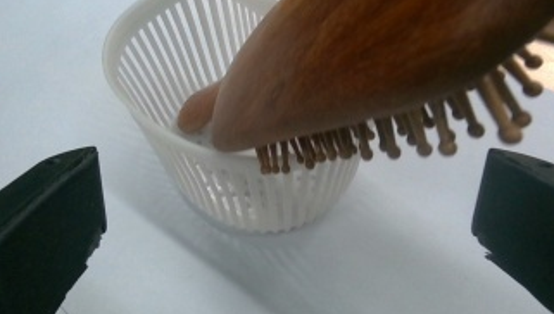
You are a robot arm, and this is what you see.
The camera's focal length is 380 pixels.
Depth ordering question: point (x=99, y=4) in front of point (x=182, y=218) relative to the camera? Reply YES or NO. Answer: NO
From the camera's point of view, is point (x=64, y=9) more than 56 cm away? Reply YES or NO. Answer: NO
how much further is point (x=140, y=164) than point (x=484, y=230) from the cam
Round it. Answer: 16 cm
